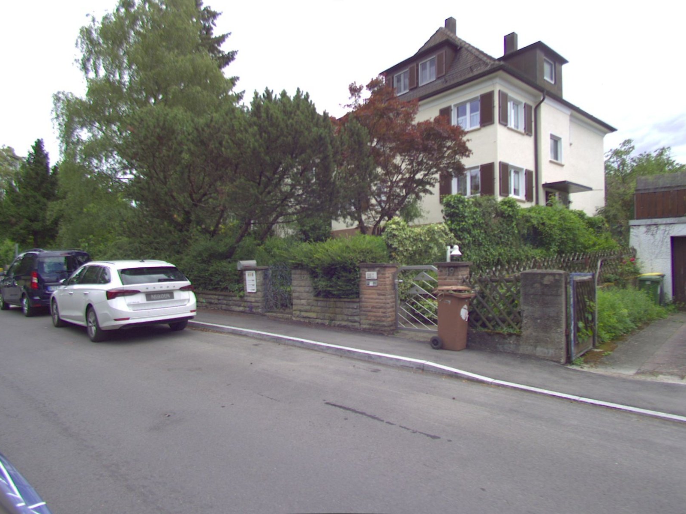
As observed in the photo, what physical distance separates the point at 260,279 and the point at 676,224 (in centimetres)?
1108

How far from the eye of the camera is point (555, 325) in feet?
19.3

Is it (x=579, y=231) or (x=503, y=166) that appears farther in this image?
(x=503, y=166)

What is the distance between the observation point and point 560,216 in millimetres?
13272

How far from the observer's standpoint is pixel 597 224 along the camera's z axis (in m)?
15.1

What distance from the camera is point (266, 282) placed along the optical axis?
10.2 meters

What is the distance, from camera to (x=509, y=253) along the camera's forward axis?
37.9 ft

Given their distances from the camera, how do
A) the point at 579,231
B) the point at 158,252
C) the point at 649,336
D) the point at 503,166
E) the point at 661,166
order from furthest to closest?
1. the point at 661,166
2. the point at 503,166
3. the point at 158,252
4. the point at 579,231
5. the point at 649,336

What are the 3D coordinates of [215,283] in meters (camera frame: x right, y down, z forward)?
(-3.36, 0.69, 11.27)

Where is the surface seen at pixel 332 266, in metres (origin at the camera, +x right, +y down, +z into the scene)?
(-0.21, 0.17, 8.40)

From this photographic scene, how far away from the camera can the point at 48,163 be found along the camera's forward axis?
2458 centimetres

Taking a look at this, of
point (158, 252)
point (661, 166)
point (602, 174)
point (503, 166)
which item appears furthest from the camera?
point (661, 166)

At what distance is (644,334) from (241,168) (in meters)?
9.94

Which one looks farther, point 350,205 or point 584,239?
point 584,239

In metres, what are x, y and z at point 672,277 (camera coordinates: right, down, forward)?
(8.90, 0.55, 11.60)

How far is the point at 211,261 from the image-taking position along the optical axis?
11.5 metres

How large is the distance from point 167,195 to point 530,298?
35.9 feet

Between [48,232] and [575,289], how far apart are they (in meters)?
26.7

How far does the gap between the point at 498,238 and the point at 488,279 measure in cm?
516

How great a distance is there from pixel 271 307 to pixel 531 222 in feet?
25.7

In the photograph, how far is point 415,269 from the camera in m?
9.15

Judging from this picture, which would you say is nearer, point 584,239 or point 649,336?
point 649,336

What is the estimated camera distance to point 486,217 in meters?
10.9
